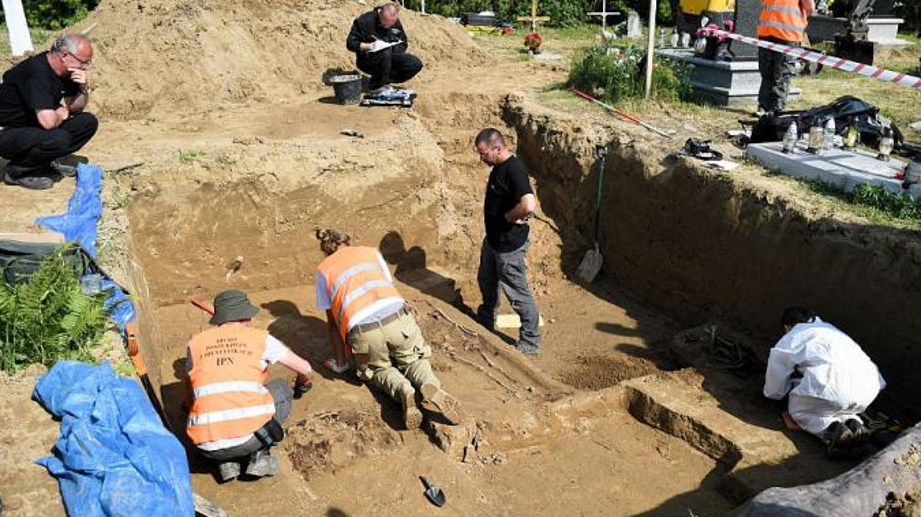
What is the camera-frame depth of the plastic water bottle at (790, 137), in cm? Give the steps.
Opposite edges: (794, 120), (786, 153)
Physical size across the line of sight ≈ 35.2 cm
Size in pixels = √((794 − 786)² + (153 − 120)²) = 34 px
Focal length ≈ 730 px
Distance from the camera = focal length × physical size / size in pixels = 730 × 35.2 / 34 = 755.8 cm
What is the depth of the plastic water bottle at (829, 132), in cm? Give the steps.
Opposite edges: (831, 115), (827, 150)
Physical size across the line of sight ≈ 36.2 cm
Size in pixels = √((831 − 827)² + (150 − 115)²) = 35 px
Distance from the camera = focal length × physical size / size in pixels = 730 × 36.2 / 35 = 755.0 cm
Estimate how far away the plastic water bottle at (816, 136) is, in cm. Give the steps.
Opposite edges: (816, 124), (814, 153)
Physical size across the line of sight ≈ 30.2 cm
Size in pixels = √((816 − 814)² + (153 − 124)²) = 29 px
Distance from the camera = focal length × physical size / size in pixels = 730 × 30.2 / 29 = 760.2 cm
